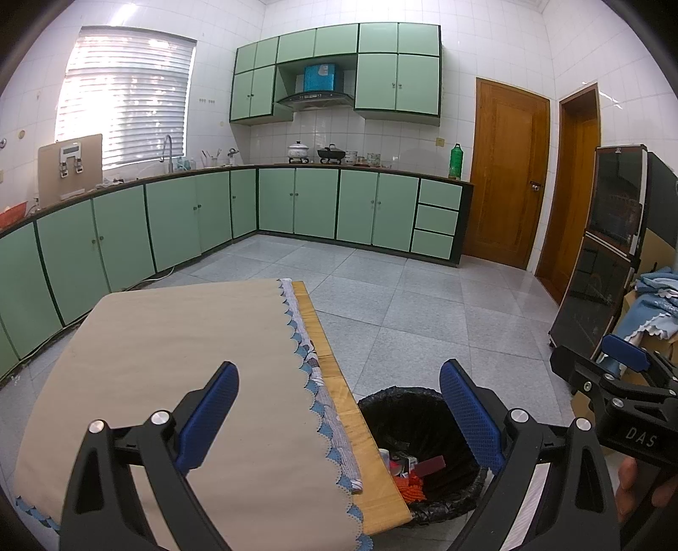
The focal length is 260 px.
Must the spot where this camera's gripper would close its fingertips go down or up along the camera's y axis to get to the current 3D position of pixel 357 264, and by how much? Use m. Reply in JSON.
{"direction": "up", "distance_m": 0.232}

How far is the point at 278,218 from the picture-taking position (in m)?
2.584

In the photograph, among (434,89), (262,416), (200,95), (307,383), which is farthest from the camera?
(200,95)

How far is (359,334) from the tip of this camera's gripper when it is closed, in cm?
116.1

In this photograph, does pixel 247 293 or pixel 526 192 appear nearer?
pixel 247 293

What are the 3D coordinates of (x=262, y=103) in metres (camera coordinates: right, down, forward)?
(-0.835, -1.978, 2.168)

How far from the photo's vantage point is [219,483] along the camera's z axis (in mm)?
190

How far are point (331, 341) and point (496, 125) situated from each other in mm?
2605

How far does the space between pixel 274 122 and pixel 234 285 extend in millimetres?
2929

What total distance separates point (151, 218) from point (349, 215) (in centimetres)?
169.1

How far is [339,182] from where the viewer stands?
2.215 metres

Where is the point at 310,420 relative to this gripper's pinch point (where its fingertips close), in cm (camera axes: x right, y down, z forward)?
(-3.6, 12.4, 15.2)

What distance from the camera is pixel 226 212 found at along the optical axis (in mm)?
2195

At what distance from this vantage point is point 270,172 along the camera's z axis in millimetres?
2393

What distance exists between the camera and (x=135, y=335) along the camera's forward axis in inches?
14.64

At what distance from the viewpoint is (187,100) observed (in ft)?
5.660

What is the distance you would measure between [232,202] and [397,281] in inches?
65.81

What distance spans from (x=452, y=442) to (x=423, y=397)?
0.495ft

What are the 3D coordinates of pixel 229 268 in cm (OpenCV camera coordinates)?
(-86.2, -16.0, 188.4)

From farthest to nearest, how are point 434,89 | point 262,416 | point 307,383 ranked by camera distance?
point 434,89, point 307,383, point 262,416

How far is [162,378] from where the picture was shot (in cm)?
30.2

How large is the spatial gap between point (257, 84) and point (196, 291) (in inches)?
109.29

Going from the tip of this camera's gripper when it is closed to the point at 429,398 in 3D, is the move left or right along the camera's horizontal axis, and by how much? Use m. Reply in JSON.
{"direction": "right", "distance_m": 0.217}

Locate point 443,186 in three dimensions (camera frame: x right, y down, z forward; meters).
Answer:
(0.857, -0.850, 1.917)

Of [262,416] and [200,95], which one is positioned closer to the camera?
[262,416]

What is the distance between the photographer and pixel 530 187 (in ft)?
6.645

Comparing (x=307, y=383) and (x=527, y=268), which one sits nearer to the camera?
(x=307, y=383)
